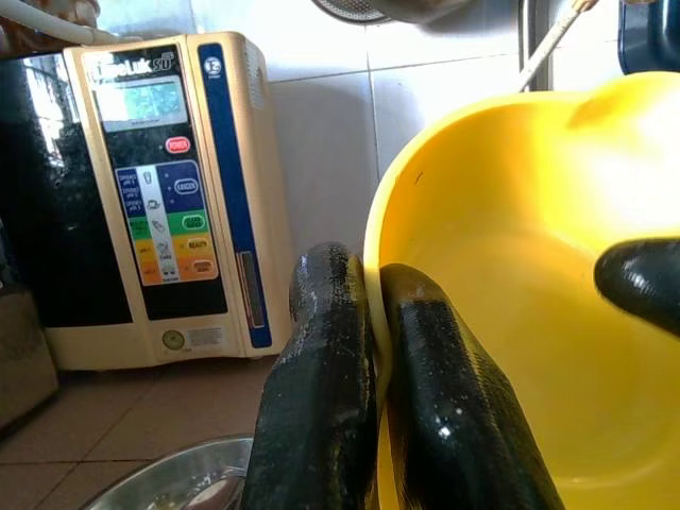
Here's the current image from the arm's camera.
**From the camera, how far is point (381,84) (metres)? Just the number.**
0.495

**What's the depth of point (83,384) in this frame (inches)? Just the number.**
16.1

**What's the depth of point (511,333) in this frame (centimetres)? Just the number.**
14.4

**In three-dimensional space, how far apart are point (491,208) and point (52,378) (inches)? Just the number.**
15.9

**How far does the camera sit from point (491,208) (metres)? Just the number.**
0.153

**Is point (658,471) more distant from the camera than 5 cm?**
Yes

